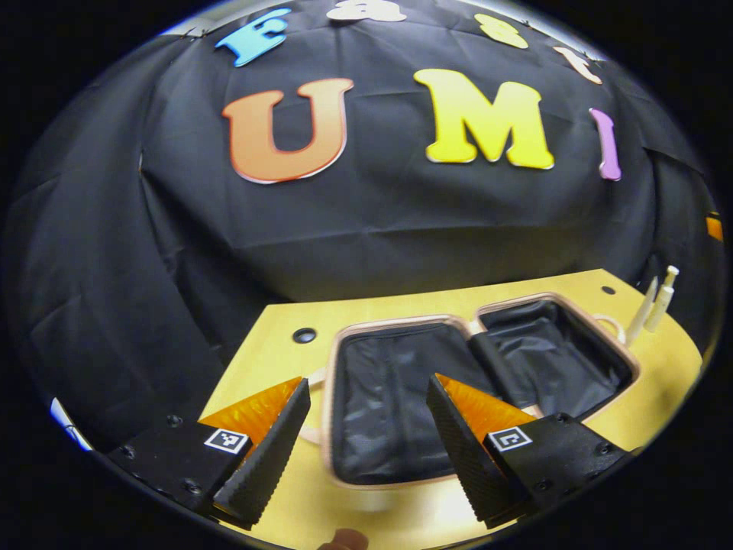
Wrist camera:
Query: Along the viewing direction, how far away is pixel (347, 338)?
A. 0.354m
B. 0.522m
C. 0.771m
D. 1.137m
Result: A
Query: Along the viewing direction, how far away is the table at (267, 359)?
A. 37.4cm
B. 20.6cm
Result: A
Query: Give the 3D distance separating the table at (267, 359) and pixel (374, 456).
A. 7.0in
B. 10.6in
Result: B
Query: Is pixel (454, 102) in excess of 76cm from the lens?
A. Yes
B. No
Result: B
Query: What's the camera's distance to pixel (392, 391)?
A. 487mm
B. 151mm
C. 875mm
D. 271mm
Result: D
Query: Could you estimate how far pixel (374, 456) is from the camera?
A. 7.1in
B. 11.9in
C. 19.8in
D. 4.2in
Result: A
